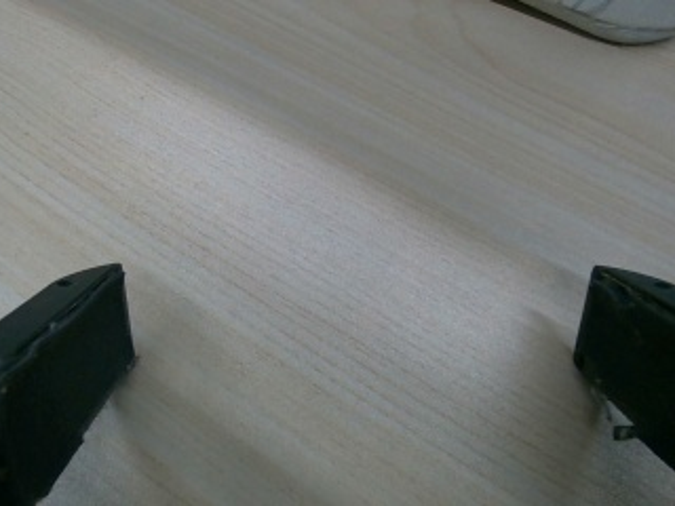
> Give the depth of pixel (60, 62) relative to the camera. Roughly is fine. Spell it out.
sixteen centimetres
> Estimate depth: pixel (553, 426). Roughly is fine. Spell it out.
twelve centimetres
> Which is the far one, pixel (273, 89) or pixel (330, 308)?
pixel (273, 89)
> What's the camera's distance to pixel (203, 230)? Roughly is fine. Spell it out.
thirteen centimetres
> What's the length of the vector from pixel (273, 89) to pixel (216, 283)? Roughly is fine. Spell it out.
seven centimetres
> What distance is pixel (216, 283) from the camera at? Roughly is fine. Spell it out.
thirteen centimetres
> Pixel (330, 308) from pixel (142, 376), distance? Roughly is fine. Spell it out.
five centimetres
> distance from camera to pixel (142, 376)? Roughly is fine. Spell it out.
eleven centimetres
